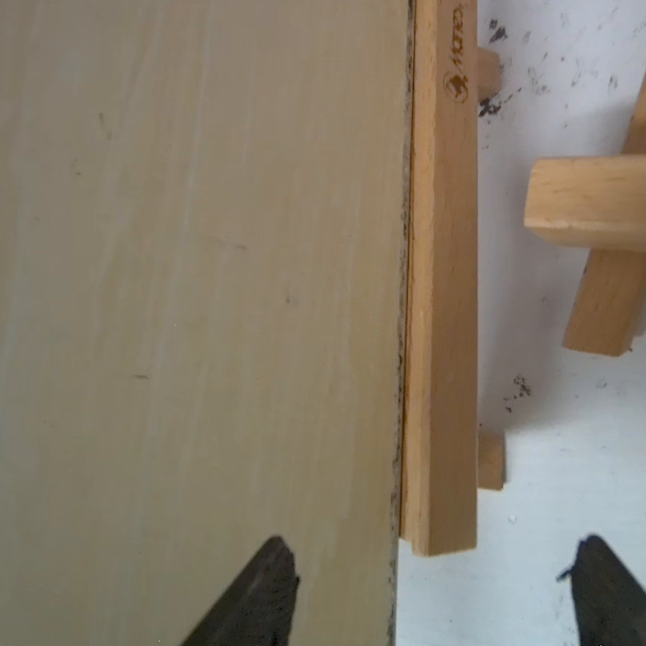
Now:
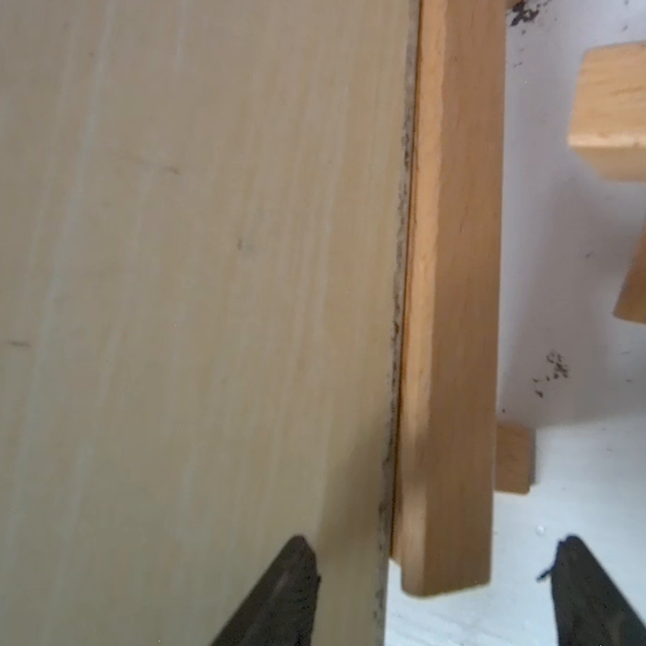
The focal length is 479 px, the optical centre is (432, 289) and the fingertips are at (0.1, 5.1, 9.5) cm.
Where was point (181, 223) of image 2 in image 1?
[251, 288]
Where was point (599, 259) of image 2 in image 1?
[551, 302]
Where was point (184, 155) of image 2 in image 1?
[248, 236]
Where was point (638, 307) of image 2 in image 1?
[579, 339]
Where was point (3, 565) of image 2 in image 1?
[137, 538]
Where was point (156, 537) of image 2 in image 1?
[238, 518]
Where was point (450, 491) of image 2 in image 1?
[445, 481]
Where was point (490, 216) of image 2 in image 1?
[470, 275]
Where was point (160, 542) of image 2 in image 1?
[241, 521]
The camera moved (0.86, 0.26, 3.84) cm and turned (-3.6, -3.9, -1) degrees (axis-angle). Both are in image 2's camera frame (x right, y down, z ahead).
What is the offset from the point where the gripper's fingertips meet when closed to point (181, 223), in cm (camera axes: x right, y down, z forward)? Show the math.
Match in image 1: (251, 288)
Lens distortion: small
Corrected for the turn = (251, 288) rotated by (3.6, 3.9, 1) degrees = (287, 255)
Disparity in x = 287 − 181 = 106 px
Pixels from centre = 287 − 432 = -145 px
Depth = (focal length × move right − pixels from centre × move ahead) ÷ disparity = (479 × 0.86 − (-145) × 3.84) ÷ 106 = (411.94 − (-556.8)) ÷ 106 = 968.74 ÷ 106 = 9.1 cm
Right of the camera = (x − centre x) × depth ÷ focal length = (181 − 432) × 9.1 ÷ 479 = -4.8 cm
Down from the camera = (y − centre y) × depth ÷ focal length = (223 − 289) × 9.1 ÷ 479 = -1.3 cm
From the fingertips = (right, down, depth) − fingertips = (-4.8, -1.3, 9.1) − (0.1, 5.1, 9.5) = (-4.9, -6.4, -0.4) cm
Is that point where the fingertips would close? no
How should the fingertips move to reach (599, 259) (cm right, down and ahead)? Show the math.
Match in image 1: (551, 302)
Lens distortion: small, but non-square pixels can throw off triangulation
Depth by eye ≈ 14.3 cm
Right of the camera = (x − centre x) × depth ÷ focal length = (599 − 432) × 14.3 ÷ 479 = 5.0 cm
Down from the camera = (y − centre y) × depth ÷ focal length = (259 − 289) × 14.3 ÷ 479 = -0.9 cm
From the fingertips = (right, down, depth) − fingertips = (5.0, -0.9, 14.3) − (0.1, 5.1, 9.5) = (4.9, -6.0, 4.8) cm
Is that point where the fingertips would close? no
